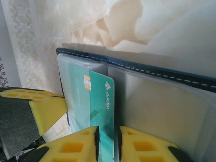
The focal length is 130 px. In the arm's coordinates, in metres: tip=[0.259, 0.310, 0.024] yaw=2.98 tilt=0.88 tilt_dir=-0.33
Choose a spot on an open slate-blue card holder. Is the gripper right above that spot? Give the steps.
Open slate-blue card holder: pixel (162, 72)
Spot straight below the gripper: (109, 132)
Error right in the image: about 0.027 m
Error up in the image: about 0.047 m
Image right, in the arm's axes = (cos(yaw), sin(yaw)) = (cos(2.98), sin(2.98)) = (-0.987, 0.161)
Image up, in the arm's axes = (-sin(yaw), cos(yaw)) = (-0.161, -0.987)
Move = error right * image right + error up * image up = 0.027 * (-0.987, 0.161) + 0.047 * (-0.161, -0.987) = (-0.034, -0.042) m
New position = tip + move = (0.259, 0.310) + (-0.034, -0.042) = (0.225, 0.268) m
Distance to move = sqrt((-0.034)^2 + (-0.042)^2) = 0.054 m
Lined up (within 0.02 m)? 0.054 >= 0.02, so no
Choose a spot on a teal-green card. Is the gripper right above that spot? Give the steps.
Teal-green card: pixel (97, 104)
Spot straight below the gripper: (109, 132)
Error right in the image: about -0.010 m
Error up in the image: about 0.019 m
Image right, in the arm's axes = (cos(yaw), sin(yaw)) = (cos(2.98), sin(2.98)) = (-0.987, 0.161)
Image up, in the arm's axes = (-sin(yaw), cos(yaw)) = (-0.161, -0.987)
Move = error right * image right + error up * image up = -0.010 * (-0.987, 0.161) + 0.019 * (-0.161, -0.987) = (0.007, -0.020) m
New position = tip + move = (0.259, 0.310) + (0.007, -0.020) = (0.266, 0.290) m
Distance to move = sqrt(0.007^2 + (-0.020)^2) = 0.021 m
Lined up (within 0.02 m)? 0.021 >= 0.02, so no
